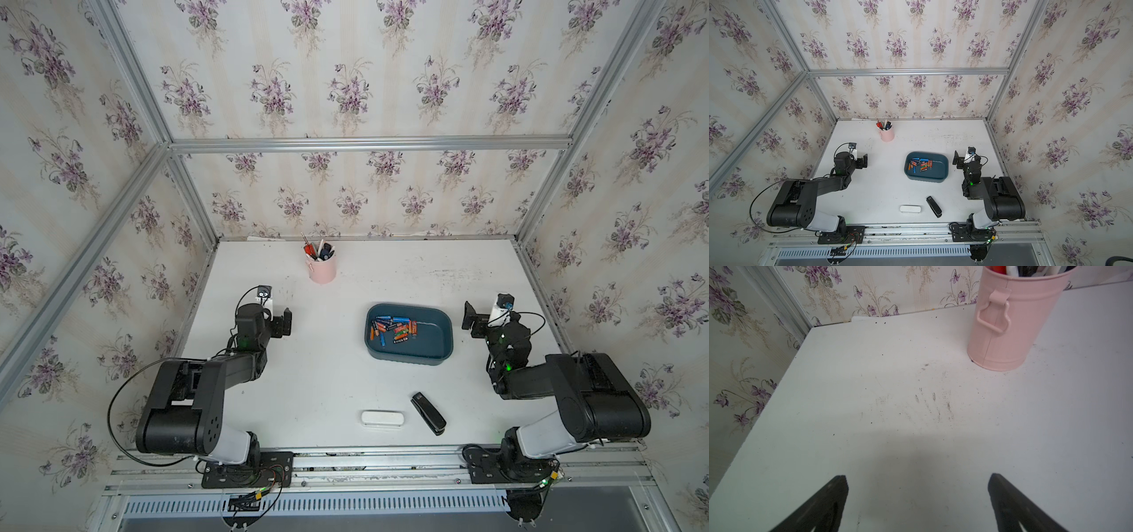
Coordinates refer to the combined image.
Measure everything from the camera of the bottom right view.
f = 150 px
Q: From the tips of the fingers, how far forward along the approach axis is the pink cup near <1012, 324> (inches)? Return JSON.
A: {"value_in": 5.0}
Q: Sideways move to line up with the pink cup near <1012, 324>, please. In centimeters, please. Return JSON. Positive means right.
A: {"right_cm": 10.8}
